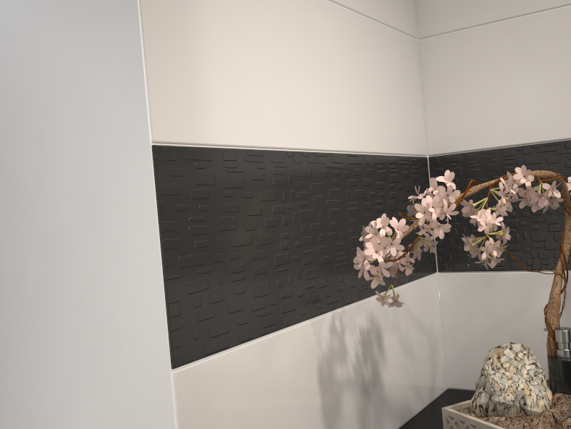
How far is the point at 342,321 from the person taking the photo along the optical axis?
1.14 meters

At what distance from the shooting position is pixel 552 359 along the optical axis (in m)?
1.13

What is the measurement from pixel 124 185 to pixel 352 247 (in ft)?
1.65

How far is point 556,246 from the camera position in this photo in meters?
1.38

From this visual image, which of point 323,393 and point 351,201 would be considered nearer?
point 323,393

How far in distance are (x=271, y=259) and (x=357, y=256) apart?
139mm

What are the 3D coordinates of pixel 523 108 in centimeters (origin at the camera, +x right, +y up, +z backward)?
(52, 23, -140)

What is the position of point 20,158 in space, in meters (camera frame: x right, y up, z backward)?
(-0.38, 0.08, -0.94)

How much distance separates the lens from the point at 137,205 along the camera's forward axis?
809 mm

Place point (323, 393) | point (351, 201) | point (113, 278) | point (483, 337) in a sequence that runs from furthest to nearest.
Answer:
point (483, 337)
point (351, 201)
point (323, 393)
point (113, 278)

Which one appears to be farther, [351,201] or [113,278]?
[351,201]

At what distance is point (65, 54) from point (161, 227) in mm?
282

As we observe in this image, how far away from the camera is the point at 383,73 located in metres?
1.35

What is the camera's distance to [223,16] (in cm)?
92

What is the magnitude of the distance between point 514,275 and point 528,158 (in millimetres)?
262

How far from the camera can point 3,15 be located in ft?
3.09

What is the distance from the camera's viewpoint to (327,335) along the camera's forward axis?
3.59 ft

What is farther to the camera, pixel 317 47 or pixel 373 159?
pixel 373 159

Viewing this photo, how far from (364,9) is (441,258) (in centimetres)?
61

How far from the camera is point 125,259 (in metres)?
0.83

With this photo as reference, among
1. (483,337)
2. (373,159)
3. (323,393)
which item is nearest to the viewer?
(323,393)

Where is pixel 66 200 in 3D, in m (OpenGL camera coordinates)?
(-0.30, 0.02, -0.89)

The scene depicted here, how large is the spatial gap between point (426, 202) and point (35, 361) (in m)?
0.64
